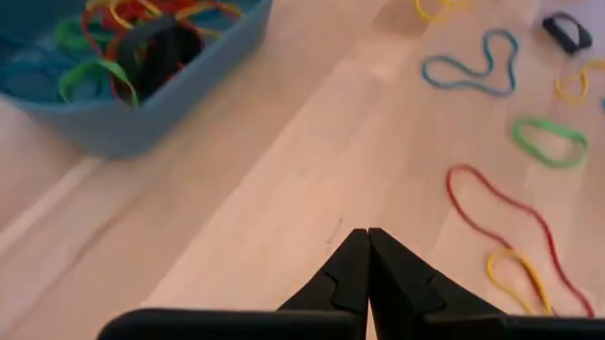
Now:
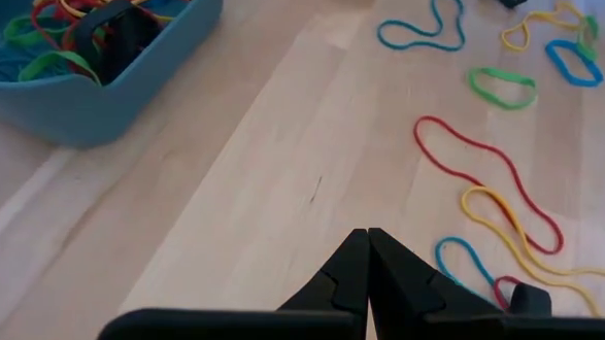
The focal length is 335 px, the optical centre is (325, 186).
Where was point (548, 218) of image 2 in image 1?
[581, 296]
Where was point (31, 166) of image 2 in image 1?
[59, 171]
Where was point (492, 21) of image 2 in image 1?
[547, 66]
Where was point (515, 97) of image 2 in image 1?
[562, 154]
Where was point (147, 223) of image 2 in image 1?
[161, 245]
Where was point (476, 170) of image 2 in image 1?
[508, 231]
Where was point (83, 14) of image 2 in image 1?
[130, 27]
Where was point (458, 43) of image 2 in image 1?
[507, 88]
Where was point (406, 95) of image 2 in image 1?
[444, 139]
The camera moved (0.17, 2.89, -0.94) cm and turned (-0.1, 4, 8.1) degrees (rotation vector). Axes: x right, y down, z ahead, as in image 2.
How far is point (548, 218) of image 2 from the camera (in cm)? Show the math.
Same point in image 1: (581, 296)
Lens distortion: small
Corrected for the turn = (581, 296) rotated by (0.1, -4, -8.1) degrees = (558, 256)
Shift in y = 256 − 218 = 38 px
Pixels from centre = 256 − 186 = 70 px
Depth = (focal length × move down − pixels from centre × move ahead) / shift = (335 × 2.89 − 70 × (-0.94)) / 38 = (968.15 − (-65.8)) / 38 = 1033.95 / 38 = 27.2 cm
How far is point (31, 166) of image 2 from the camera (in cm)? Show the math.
Same point in image 1: (59, 171)
Lens distortion: small
Corrected for the turn = (59, 171) rotated by (0.1, -4, -8.1) degrees = (19, 211)
Shift in y = 211 − 166 = 45 px
Pixels from centre = 211 − 186 = 25 px
Depth = (focal length × move down − pixels from centre × move ahead) / shift = (335 × 2.89 − 25 × (-0.94)) / 45 = (968.15 − (-23.5)) / 45 = 991.65 / 45 = 22.0 cm
